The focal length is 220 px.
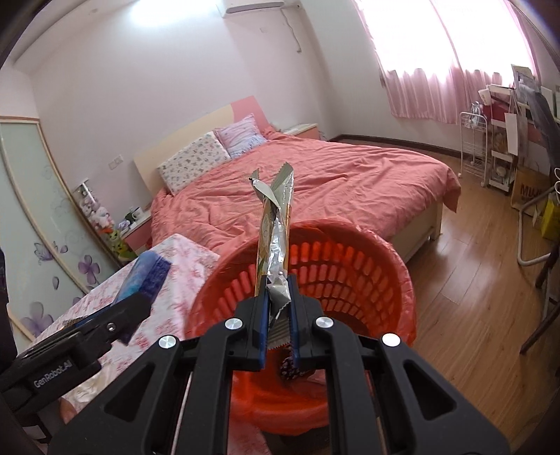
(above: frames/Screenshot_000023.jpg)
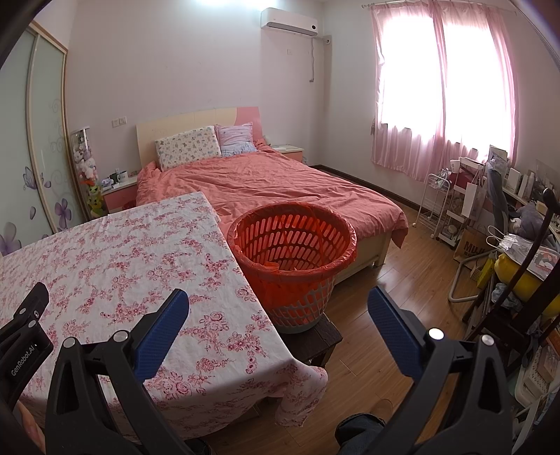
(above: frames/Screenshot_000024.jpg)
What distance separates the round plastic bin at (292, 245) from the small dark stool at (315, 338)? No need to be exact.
Around 27 centimetres, point to point.
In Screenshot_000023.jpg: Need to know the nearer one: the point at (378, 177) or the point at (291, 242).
The point at (291, 242) is in front.
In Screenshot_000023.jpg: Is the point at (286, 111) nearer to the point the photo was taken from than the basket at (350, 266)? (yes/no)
no
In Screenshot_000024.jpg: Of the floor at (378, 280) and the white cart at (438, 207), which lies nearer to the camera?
the floor
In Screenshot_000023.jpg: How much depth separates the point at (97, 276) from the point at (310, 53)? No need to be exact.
That's about 71 centimetres.
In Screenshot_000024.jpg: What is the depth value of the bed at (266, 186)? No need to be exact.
Approximately 141 centimetres.
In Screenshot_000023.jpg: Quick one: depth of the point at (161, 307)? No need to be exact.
Roughly 27 centimetres.
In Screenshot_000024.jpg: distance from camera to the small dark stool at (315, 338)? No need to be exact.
50 centimetres from the camera.
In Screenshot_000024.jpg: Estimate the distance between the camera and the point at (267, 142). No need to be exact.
Looks like 268 centimetres.
